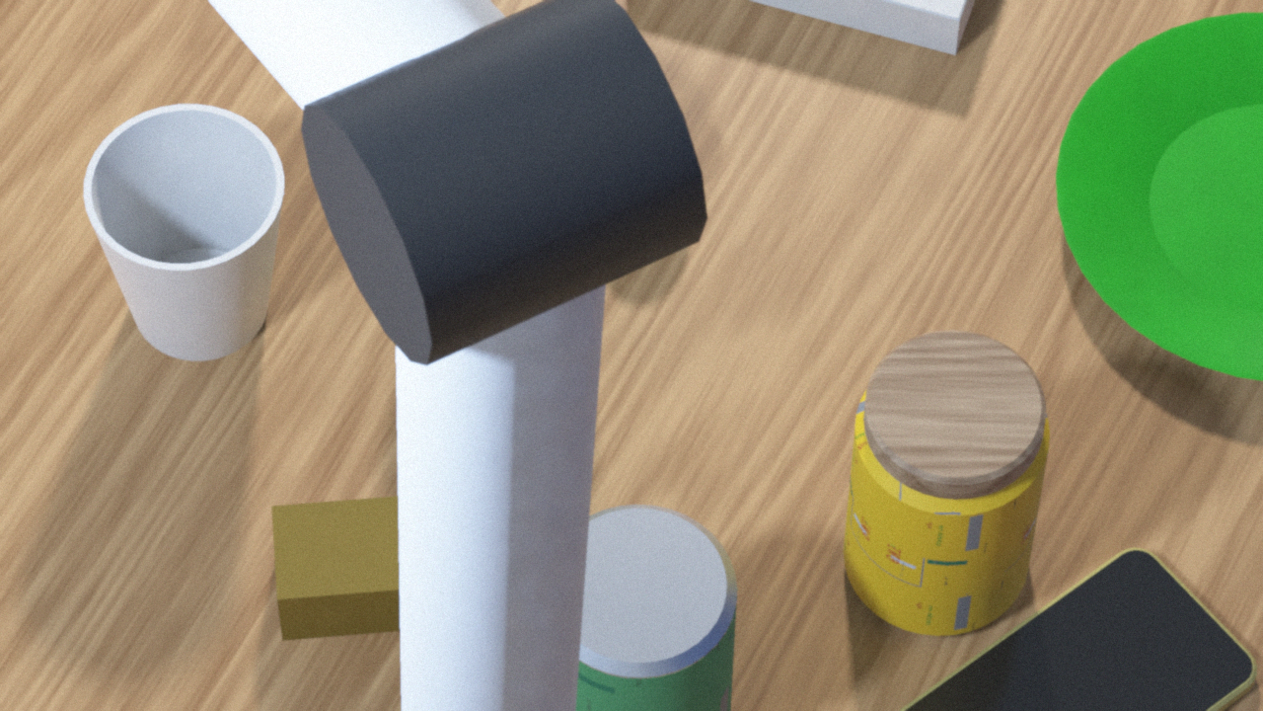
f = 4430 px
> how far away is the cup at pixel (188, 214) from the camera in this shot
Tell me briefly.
Somewhere near 6.1 ft.
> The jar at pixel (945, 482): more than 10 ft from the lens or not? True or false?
False
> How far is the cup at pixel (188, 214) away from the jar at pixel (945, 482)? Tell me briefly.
Close to 1.2 ft.
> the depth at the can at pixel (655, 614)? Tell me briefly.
Depth: 5.4 ft.
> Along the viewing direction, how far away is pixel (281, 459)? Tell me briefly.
Maybe 6.0 ft.
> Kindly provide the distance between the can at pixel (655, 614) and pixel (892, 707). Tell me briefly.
Just about 0.5 ft.
